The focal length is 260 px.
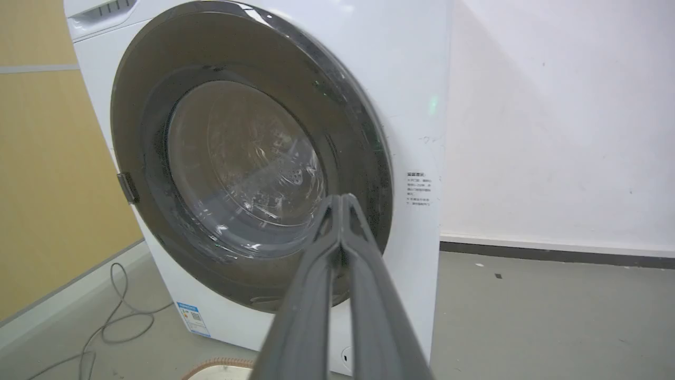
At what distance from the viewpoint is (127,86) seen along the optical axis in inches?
14.61

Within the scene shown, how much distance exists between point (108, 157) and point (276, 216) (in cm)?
89.3

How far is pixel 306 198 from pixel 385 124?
0.199m

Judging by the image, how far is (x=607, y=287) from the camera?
0.696m

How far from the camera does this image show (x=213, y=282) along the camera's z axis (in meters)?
0.491

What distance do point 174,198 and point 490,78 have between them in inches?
31.63

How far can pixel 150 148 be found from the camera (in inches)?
17.11

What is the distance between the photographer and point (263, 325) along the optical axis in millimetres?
560

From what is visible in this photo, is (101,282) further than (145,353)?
Yes

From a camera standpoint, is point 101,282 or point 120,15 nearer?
point 120,15

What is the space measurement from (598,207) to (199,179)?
105.3 cm

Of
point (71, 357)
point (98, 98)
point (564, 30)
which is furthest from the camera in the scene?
point (71, 357)

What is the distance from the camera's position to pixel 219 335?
63.8cm

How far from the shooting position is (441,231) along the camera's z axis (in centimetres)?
89.7

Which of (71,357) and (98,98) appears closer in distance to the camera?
(98,98)

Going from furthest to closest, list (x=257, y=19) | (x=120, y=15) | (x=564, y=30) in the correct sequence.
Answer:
(x=564, y=30) → (x=120, y=15) → (x=257, y=19)

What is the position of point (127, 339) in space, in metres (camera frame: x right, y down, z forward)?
(-0.603, 0.432, 0.717)

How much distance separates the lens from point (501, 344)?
1.965 feet

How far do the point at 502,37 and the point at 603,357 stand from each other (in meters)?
0.784

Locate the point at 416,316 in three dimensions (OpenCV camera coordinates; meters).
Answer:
(0.133, 0.211, 0.423)

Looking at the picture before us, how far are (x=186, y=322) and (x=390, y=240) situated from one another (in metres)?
0.614

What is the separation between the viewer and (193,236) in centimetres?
48.9

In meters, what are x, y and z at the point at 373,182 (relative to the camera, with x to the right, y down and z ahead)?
(0.044, -0.008, 0.307)
